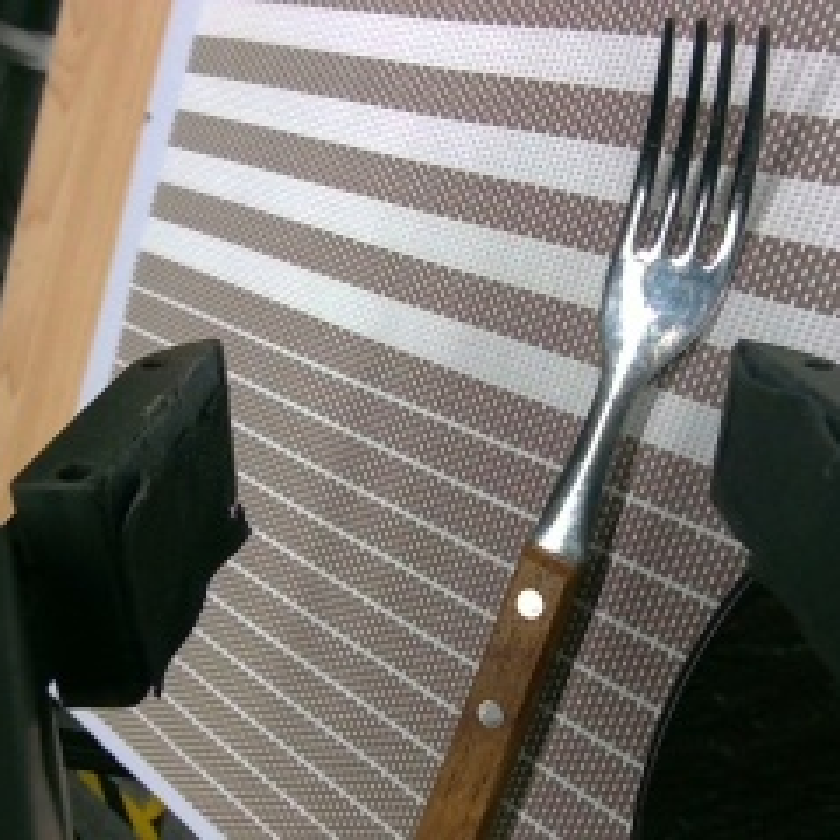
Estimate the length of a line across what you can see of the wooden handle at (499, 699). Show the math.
Real span ~ 1.3 cm
Endpoints: (473, 690), (529, 711)
Apparent span = sqrt((529 - 473)**2 + (711 - 690)**2) = 60 px
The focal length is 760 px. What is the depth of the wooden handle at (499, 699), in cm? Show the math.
Distance from the camera = focal length * real span / apparent span = 760 * 1.3 / 60 = 16.5 cm
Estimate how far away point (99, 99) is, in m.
0.276
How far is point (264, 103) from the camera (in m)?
0.221
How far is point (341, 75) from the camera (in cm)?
20.5
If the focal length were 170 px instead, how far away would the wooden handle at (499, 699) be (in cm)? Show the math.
Distance from the camera = focal length * real span / apparent span = 170 * 1.3 / 60 = 3.7 cm
